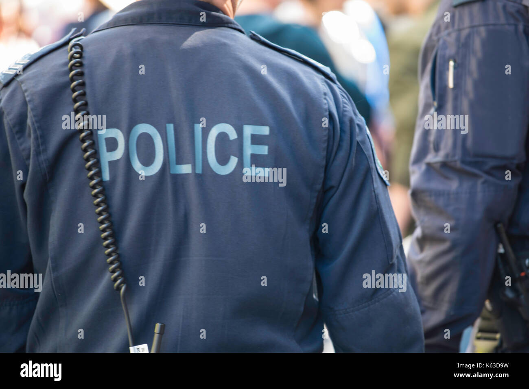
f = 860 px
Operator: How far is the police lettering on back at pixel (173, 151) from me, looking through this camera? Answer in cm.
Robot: 124.4
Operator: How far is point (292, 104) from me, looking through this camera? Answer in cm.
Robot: 128.3
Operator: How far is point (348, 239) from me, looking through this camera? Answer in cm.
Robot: 132.9
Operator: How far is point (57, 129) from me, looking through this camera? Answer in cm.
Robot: 123.4
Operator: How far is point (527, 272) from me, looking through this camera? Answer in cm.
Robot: 177.4
